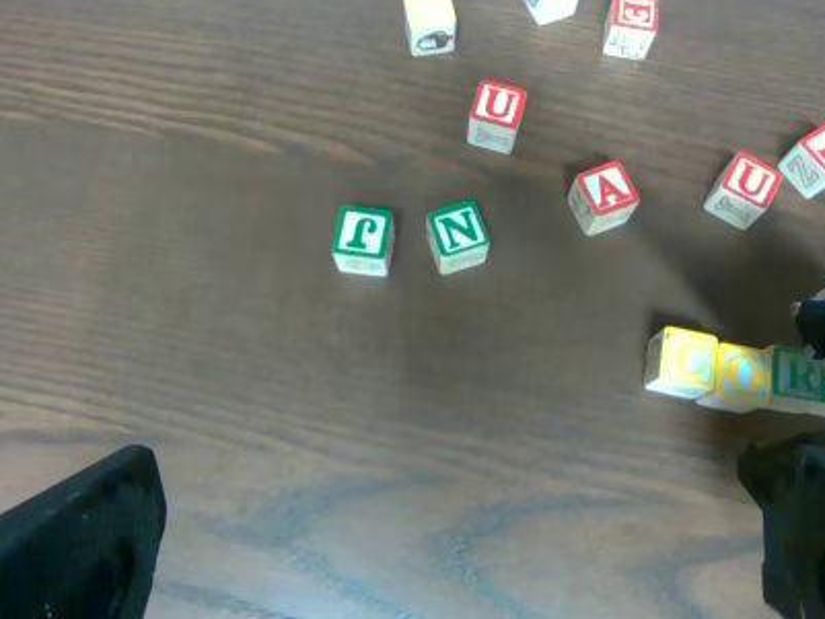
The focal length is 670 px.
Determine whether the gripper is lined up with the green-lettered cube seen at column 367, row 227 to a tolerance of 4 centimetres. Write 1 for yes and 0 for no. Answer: 0
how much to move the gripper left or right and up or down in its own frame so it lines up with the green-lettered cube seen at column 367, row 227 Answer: left by 5.5 centimetres and down by 8.2 centimetres
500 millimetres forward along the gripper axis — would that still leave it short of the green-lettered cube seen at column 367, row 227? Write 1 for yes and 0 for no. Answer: 0
